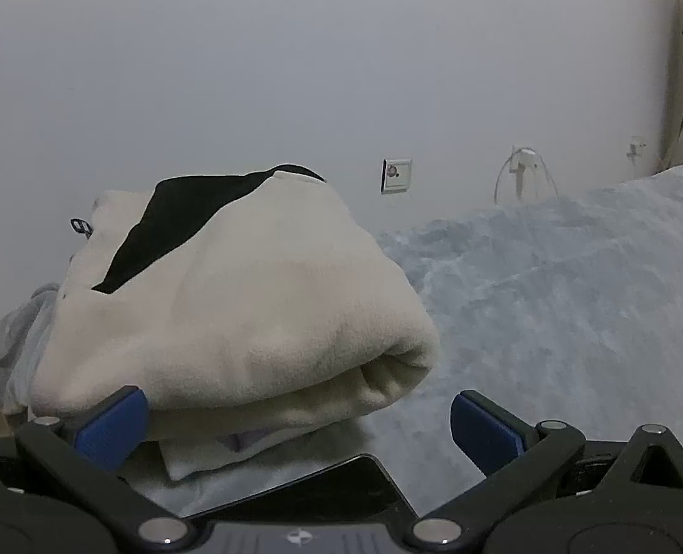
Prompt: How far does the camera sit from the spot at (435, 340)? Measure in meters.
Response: 0.193m

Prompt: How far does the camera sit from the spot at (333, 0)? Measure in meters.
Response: 0.934m

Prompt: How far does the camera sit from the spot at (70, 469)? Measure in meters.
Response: 0.063m

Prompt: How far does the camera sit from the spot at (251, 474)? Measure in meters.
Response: 0.216m

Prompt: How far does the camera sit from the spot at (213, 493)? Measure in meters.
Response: 0.205m

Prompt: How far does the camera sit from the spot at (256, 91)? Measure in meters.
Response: 0.957m

